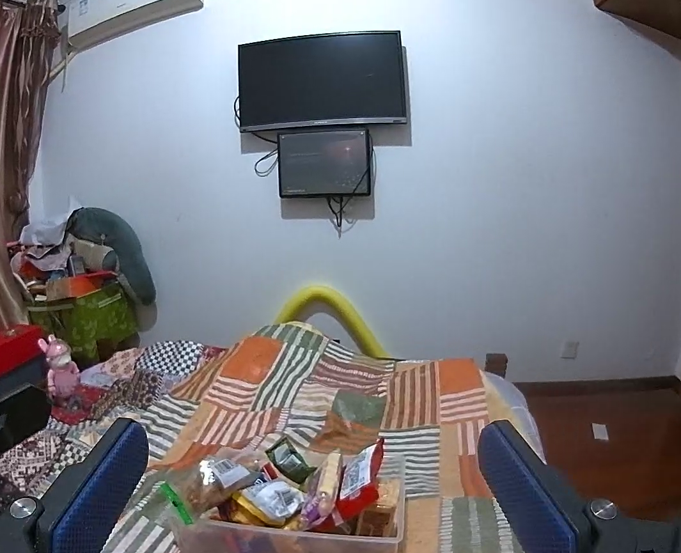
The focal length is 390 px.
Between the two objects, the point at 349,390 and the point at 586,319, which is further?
the point at 586,319

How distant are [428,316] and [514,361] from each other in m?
0.512

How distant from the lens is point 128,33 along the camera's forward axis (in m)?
1.638

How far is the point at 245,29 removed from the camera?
1595 millimetres

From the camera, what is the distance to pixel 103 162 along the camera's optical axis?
5.875 feet

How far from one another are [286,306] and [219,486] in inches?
58.15

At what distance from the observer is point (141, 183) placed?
70.63 inches

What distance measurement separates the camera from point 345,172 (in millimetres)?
1623

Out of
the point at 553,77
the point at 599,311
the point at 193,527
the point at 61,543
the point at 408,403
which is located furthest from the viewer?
the point at 599,311

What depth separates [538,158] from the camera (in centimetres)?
158.1

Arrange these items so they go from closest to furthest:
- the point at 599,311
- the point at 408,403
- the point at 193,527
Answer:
the point at 193,527
the point at 408,403
the point at 599,311

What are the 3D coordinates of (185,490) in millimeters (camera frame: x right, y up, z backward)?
(-165, -228, -357)

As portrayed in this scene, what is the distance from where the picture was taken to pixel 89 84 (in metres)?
1.713

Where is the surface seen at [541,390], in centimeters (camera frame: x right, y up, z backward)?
(104.7, -55.8, -178.4)

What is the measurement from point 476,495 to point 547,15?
6.686 feet

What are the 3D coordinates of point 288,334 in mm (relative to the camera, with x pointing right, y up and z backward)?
(-145, -159, -1081)

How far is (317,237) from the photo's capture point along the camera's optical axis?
1768 millimetres

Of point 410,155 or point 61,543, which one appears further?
point 410,155

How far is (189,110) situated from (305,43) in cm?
63.9

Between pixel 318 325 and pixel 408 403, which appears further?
pixel 318 325

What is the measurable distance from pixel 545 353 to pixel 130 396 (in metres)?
1.825

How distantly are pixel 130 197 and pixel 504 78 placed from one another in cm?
190.1

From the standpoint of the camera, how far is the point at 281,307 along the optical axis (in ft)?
6.067
